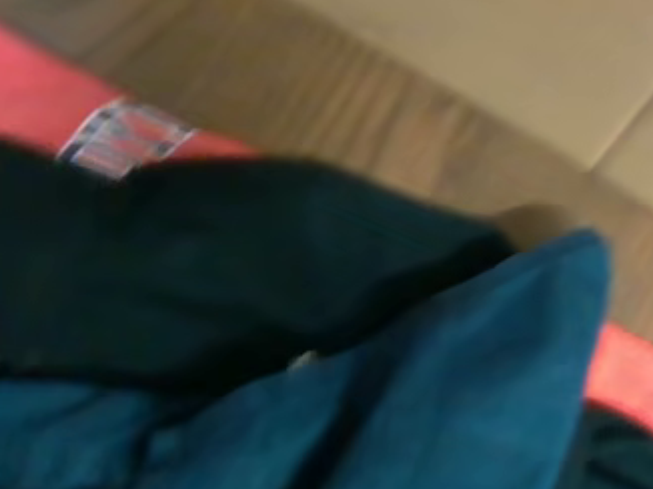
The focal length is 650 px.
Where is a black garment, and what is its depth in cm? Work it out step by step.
Location: (171, 277)
Opposite edges: (172, 385), (185, 163)
Size in pixels = √((185 − 172)² + (385 − 163)²) = 222 px
True size ≈ 11.9 cm
Depth = focal length × true size ÷ size in pixels = 650 × 11.9 ÷ 222 = 34.8 cm
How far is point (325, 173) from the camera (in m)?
0.353
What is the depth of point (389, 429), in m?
0.271
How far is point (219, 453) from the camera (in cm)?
27.0
